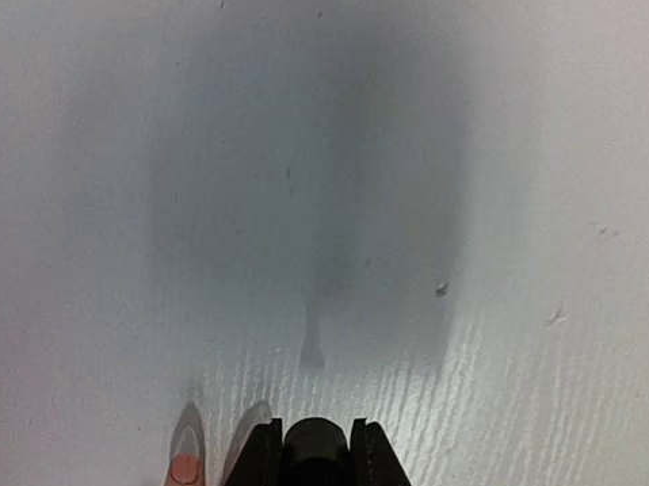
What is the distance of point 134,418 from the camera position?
0.162 meters

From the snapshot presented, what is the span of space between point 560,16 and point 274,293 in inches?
5.50

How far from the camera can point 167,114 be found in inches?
5.90

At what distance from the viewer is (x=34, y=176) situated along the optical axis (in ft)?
0.514

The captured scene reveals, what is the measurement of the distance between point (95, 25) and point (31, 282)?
0.105 m

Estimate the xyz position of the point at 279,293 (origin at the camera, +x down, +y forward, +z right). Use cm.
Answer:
(1.7, 15.2, -1.5)

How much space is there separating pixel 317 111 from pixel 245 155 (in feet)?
0.091

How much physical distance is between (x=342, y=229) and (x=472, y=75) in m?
0.067

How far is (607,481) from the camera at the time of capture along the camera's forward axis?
0.149 meters

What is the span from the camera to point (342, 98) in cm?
14.5

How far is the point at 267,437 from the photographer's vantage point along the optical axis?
8.5 cm

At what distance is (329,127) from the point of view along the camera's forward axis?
5.75 inches

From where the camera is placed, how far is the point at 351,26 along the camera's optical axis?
142 millimetres

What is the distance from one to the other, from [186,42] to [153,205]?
0.059 meters

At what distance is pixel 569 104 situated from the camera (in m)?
0.138

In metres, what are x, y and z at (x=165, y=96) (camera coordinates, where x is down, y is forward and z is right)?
(-0.051, 0.149, -0.056)

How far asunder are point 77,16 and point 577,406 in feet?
0.802

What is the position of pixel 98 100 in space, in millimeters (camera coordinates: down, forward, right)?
(-52, 152, -84)
